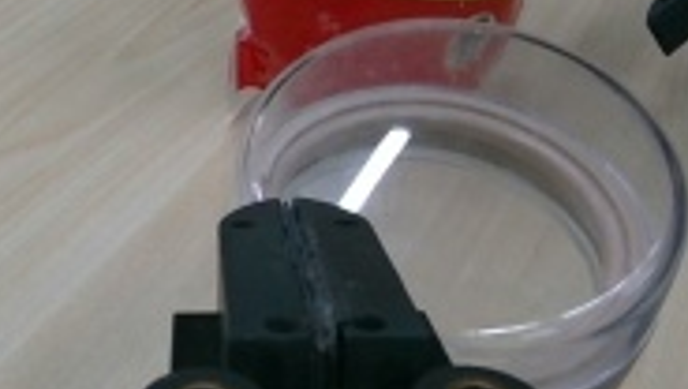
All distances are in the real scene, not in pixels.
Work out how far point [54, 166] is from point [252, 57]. 0.083 meters
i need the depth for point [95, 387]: 0.223 meters
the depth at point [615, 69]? 0.364 meters
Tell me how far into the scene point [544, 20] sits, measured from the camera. 0.388 meters
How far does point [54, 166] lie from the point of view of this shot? 0.284 meters
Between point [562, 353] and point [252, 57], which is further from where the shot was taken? point [252, 57]
